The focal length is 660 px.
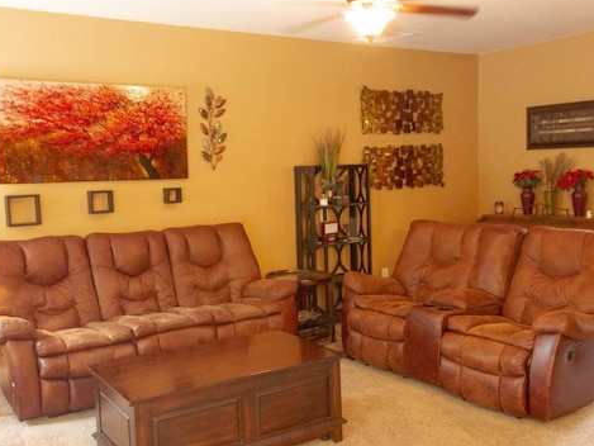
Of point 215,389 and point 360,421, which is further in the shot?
point 360,421

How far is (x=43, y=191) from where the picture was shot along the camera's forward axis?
466 cm

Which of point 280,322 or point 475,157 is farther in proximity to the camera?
point 475,157

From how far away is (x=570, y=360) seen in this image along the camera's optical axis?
360 cm

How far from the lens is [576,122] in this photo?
6168 millimetres

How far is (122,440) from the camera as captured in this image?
3022mm

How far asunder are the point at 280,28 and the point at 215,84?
0.69 m

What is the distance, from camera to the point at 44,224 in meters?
4.68

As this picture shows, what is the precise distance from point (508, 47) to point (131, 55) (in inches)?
149

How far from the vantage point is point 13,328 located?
3.65m

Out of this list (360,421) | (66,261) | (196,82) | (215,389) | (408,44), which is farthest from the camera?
(408,44)

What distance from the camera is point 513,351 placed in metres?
3.66

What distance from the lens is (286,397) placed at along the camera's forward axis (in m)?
3.27

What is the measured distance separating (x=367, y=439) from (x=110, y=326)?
1722mm

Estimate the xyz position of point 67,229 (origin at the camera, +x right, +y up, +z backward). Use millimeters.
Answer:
(-1651, -50, -4767)

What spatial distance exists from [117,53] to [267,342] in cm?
253

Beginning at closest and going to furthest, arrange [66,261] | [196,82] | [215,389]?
[215,389] < [66,261] < [196,82]

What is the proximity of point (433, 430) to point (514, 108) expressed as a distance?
13.6 feet

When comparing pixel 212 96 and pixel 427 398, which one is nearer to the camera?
pixel 427 398

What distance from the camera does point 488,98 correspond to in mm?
6988

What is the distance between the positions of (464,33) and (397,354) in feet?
10.0

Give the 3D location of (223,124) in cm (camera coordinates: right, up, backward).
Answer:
(-60, 80, -542)

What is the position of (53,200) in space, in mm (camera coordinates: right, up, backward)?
(-1726, 157, -4698)
